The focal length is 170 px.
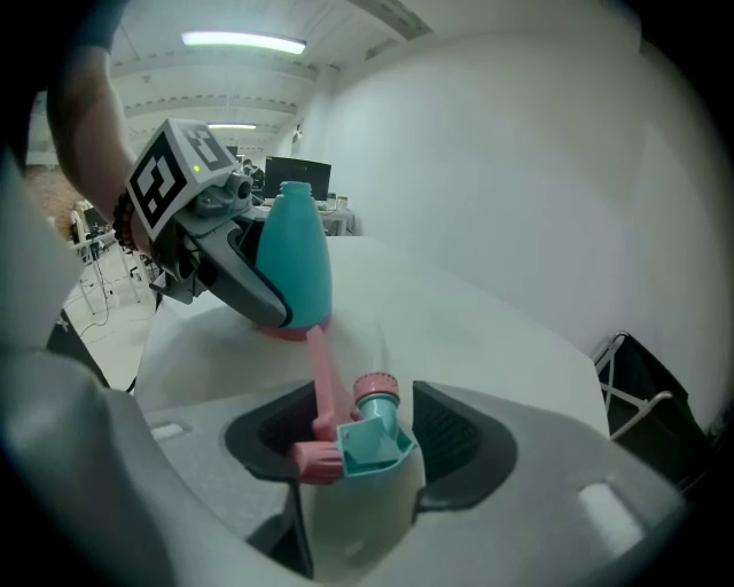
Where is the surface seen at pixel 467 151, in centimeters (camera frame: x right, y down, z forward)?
(60.4, -86.9, 79.8)

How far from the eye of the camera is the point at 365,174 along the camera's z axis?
4.845 ft

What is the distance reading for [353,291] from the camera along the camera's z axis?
0.294m

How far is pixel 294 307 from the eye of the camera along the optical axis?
154 millimetres

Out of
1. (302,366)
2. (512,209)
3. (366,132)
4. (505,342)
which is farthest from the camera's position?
(366,132)

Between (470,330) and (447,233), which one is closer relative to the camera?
(470,330)

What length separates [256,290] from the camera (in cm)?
11.5

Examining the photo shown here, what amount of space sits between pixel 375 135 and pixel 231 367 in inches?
74.71

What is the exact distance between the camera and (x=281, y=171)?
1.157 meters

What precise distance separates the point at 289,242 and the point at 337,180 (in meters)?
2.125

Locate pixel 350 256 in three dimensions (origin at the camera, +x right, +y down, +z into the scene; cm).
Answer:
(-4.8, -9.7, 44.4)

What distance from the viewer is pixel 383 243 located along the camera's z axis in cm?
61.1

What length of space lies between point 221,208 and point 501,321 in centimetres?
43.5

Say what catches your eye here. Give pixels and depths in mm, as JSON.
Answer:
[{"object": "bottle", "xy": [293, 269], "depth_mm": 143}]

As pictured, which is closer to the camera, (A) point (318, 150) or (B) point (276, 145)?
(A) point (318, 150)

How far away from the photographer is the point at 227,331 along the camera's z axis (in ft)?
0.540

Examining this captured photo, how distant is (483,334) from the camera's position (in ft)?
0.794

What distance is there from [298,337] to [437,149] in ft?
4.547
